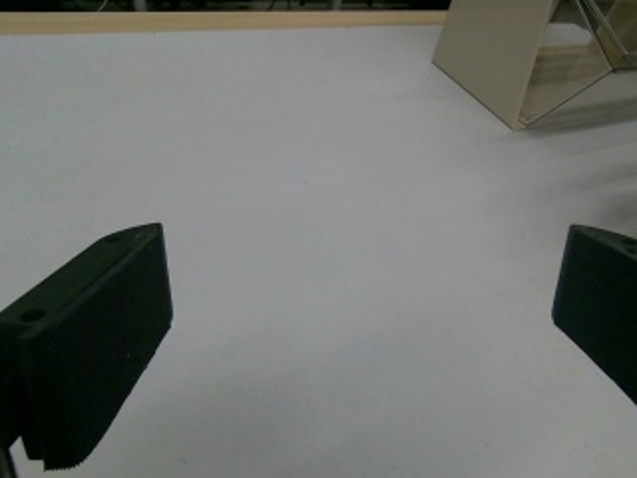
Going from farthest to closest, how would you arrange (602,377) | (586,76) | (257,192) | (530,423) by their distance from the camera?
1. (586,76)
2. (257,192)
3. (602,377)
4. (530,423)

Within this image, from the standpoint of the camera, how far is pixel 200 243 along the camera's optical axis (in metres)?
0.232

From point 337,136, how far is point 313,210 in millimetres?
84

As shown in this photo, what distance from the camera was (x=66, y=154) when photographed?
0.861 feet

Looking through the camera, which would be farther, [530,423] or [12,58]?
[12,58]

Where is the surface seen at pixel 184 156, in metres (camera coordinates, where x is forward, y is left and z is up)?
(0.278, 0.085, 0.053)

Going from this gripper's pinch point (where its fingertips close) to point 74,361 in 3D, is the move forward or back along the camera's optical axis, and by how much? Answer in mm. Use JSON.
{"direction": "back", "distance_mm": 43}

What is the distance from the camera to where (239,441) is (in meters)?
0.168

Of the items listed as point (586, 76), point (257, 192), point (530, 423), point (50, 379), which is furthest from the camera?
point (586, 76)

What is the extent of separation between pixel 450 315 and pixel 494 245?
69 millimetres

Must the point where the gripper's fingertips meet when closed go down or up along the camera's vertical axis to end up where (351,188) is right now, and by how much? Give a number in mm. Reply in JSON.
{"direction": "up", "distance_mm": 35}

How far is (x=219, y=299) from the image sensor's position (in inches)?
8.27

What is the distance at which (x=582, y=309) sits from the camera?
8.9cm

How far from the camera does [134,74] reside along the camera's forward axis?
335 millimetres

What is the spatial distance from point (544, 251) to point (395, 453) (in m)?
0.168

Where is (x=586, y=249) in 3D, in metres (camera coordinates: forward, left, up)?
(0.087, -0.056, -0.002)

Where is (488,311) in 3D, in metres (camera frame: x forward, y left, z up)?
(0.230, -0.092, -0.039)

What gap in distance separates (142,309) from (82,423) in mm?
22

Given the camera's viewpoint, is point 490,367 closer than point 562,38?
Yes

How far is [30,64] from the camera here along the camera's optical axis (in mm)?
322

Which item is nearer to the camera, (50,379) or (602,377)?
(50,379)

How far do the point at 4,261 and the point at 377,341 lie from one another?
17.9 cm

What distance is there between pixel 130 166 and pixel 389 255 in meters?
0.164

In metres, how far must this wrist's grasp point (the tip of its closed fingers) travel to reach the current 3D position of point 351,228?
0.147

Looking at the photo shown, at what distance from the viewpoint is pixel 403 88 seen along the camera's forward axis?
392 millimetres

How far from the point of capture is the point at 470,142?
347mm

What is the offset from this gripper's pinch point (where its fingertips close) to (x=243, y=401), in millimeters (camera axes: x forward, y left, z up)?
(67, 45, -65)
